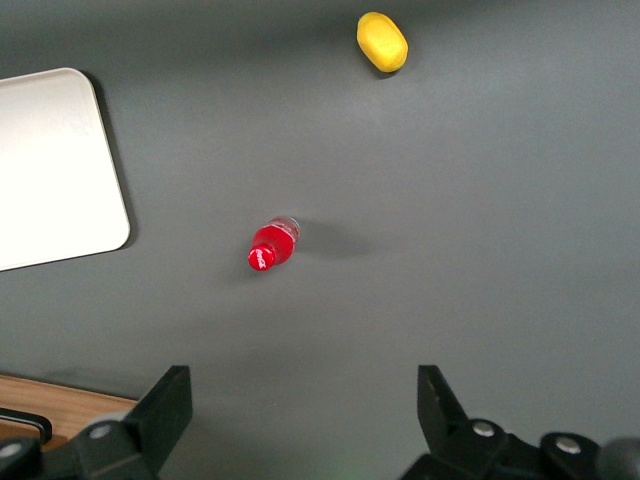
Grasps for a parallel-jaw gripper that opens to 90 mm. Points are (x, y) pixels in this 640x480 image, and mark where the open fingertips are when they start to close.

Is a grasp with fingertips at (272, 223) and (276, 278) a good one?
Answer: Yes

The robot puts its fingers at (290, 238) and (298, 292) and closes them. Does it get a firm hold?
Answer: No

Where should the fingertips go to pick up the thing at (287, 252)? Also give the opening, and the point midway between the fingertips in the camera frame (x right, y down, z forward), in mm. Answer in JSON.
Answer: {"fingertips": [[236, 246], [299, 254]], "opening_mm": 72, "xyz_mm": [-64, 12, 436]}

